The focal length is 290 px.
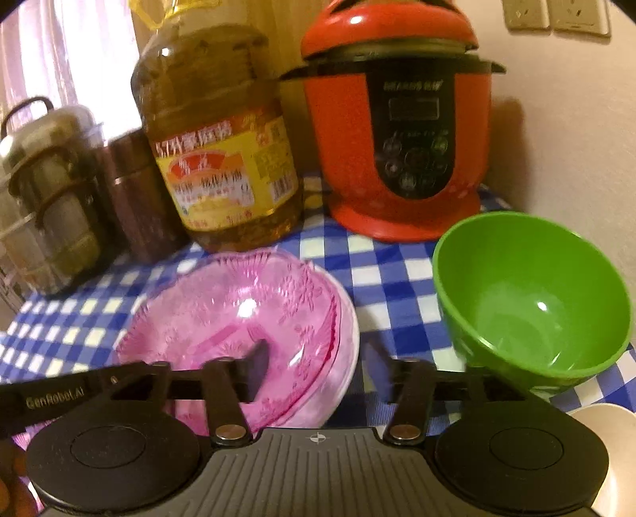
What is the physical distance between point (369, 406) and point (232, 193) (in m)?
0.24

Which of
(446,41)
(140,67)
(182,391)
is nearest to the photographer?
(182,391)

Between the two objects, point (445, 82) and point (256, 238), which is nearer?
point (445, 82)

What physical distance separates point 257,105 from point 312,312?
21.6 centimetres

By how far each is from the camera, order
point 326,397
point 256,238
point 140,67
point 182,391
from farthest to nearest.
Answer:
point 256,238, point 140,67, point 326,397, point 182,391

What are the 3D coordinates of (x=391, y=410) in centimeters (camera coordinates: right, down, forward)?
(5.0, 9.1, 18.2)

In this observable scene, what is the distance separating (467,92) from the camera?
0.20 m

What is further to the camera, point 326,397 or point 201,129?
point 201,129

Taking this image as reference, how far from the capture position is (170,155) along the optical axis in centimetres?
27.0

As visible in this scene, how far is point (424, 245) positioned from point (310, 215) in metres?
0.16

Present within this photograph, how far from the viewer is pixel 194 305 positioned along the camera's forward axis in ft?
0.84

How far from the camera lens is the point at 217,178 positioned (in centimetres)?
28.6

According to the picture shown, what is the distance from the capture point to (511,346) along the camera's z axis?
18.5cm

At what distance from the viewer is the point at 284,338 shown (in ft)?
0.76

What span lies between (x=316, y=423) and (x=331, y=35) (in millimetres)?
307

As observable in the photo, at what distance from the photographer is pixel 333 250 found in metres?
0.33

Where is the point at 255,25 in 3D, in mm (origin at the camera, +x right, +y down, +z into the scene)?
(-91, -368, 315)

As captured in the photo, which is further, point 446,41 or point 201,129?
point 201,129

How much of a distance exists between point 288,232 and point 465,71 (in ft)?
0.90

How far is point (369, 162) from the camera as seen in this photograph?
262mm

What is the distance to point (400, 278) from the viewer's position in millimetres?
278

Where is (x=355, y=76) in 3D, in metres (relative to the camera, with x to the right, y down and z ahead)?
(0.033, -0.167, 0.209)

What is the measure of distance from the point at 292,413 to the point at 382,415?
0.07 m
